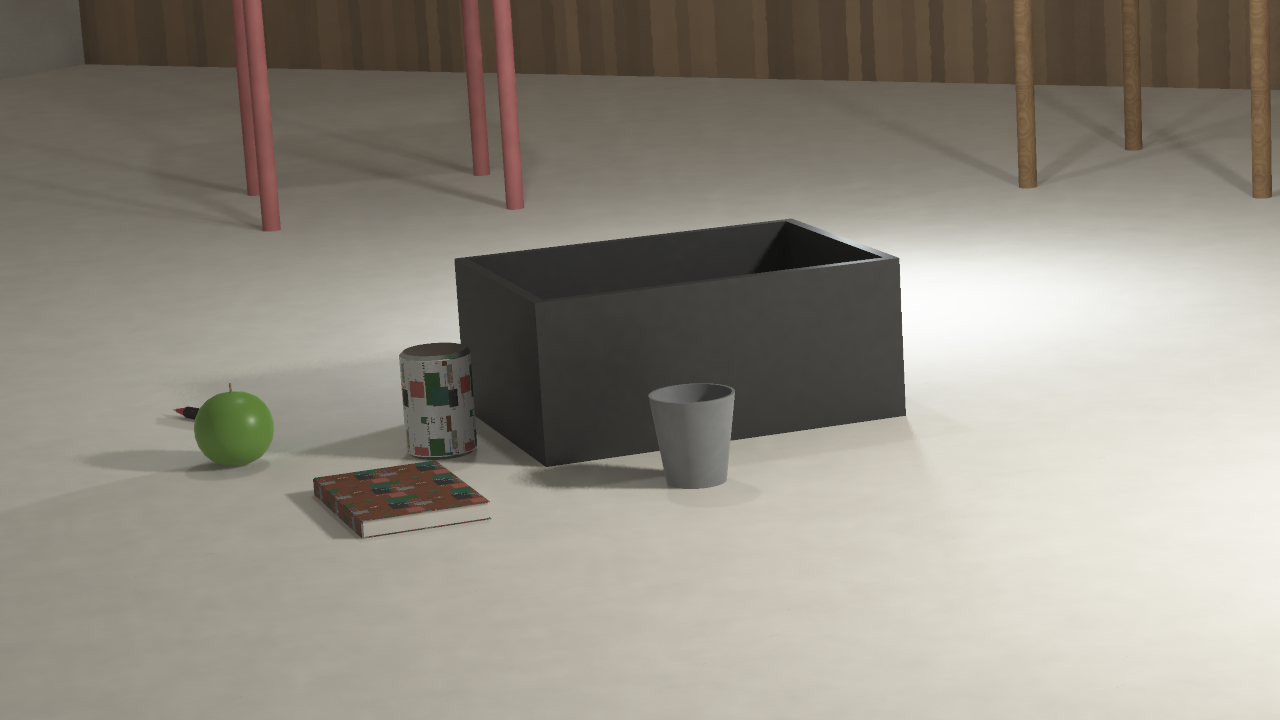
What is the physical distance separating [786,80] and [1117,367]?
2776mm

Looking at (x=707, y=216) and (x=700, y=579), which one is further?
(x=707, y=216)

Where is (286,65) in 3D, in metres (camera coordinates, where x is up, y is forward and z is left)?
(0.673, 6.761, 0.808)

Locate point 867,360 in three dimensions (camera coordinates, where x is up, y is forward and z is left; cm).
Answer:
(-0.1, 310.3, -23.9)

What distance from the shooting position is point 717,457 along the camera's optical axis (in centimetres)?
288.3

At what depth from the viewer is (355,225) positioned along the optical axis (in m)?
4.55

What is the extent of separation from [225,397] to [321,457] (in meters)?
0.12

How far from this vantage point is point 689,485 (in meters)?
2.89

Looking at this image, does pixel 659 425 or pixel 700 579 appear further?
pixel 659 425

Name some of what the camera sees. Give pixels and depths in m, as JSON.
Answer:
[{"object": "can", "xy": [438, 401], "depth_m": 3.046}, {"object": "book", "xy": [400, 499], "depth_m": 2.845}]

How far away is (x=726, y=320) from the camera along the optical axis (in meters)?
3.04

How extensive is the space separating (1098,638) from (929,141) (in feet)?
9.07

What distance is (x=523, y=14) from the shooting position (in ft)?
20.84

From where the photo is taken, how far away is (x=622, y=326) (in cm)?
300.6

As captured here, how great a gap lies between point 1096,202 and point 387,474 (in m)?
1.72

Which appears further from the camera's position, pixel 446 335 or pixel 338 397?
pixel 446 335

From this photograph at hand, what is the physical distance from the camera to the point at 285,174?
201.88 inches

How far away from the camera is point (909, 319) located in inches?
142.31
